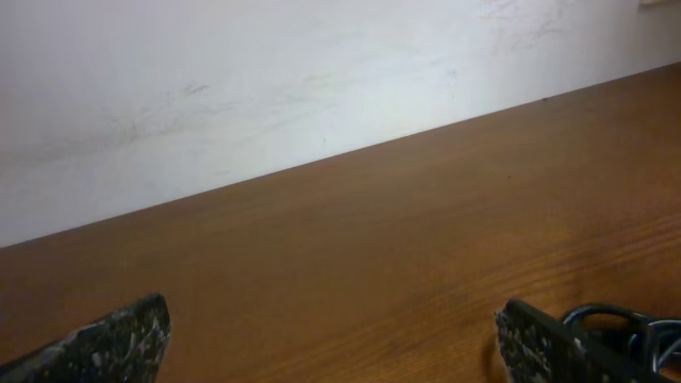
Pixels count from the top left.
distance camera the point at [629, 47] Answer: Approximately 73.1cm.
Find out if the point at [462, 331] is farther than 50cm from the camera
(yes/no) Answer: No.
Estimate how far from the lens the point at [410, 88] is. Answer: Approximately 64.0cm.
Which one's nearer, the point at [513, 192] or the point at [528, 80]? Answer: The point at [513, 192].
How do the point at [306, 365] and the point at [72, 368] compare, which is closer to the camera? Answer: The point at [72, 368].
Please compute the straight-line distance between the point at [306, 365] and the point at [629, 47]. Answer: Approximately 90.5cm.
